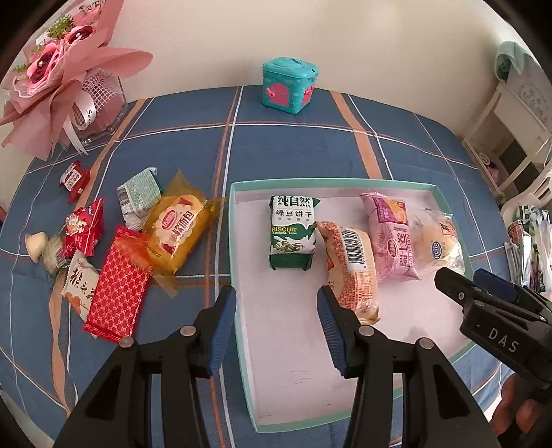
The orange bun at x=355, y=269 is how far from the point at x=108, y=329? 23.1 cm
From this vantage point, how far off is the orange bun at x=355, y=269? 16.1 cm
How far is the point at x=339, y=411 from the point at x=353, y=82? 56.0 cm
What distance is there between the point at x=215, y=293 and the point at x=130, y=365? 13.4 cm
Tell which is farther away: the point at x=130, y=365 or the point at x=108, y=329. The point at x=108, y=329
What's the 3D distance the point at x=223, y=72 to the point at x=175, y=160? 24.7 cm
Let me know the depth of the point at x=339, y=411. 14.1 cm
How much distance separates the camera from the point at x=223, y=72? 32.6 cm
